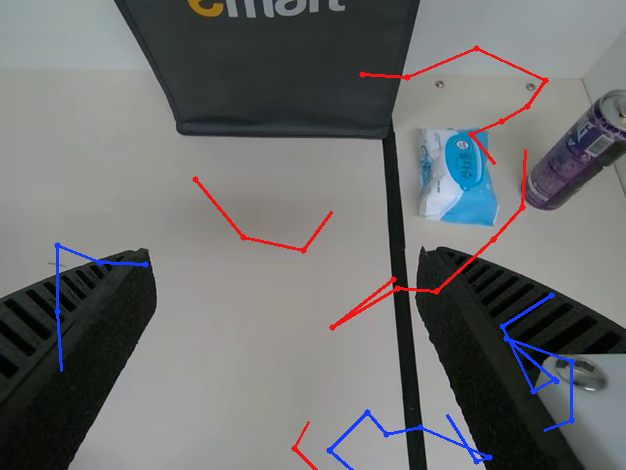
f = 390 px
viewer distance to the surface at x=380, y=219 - 0.490 meters
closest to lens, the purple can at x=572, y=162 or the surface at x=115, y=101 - the purple can at x=572, y=162
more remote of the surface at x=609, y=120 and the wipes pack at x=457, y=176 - the wipes pack at x=457, y=176
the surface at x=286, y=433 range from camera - 0.386 meters
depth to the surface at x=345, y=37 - 0.411 meters
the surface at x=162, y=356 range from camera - 0.415 meters
